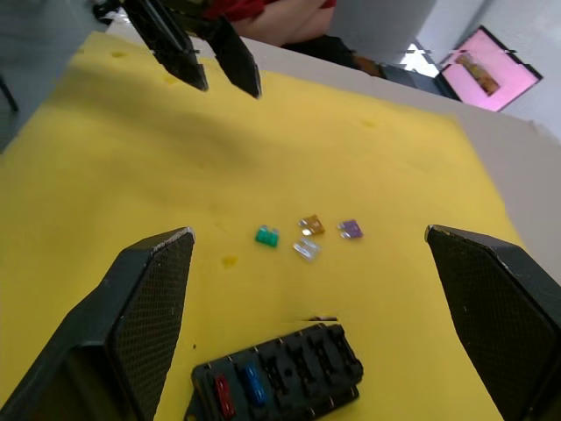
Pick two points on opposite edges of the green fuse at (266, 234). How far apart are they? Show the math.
Actual size: about 1.7 cm
Edge pixels: (258, 232), (278, 239)
Size in the image = sqrt((278 - 258)^2 + (239 - 232)^2) = 21 px
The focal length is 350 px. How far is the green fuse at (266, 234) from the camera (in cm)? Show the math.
Distance = focal length * actual size / size in the image = 350 * 1.7 / 21 = 28.3 cm
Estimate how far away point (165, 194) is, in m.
0.274
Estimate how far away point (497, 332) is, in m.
0.071
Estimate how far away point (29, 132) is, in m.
0.274
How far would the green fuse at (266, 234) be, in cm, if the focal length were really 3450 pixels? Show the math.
Distance = focal length * actual size / size in the image = 3450 * 1.7 / 21 = 279.3 cm
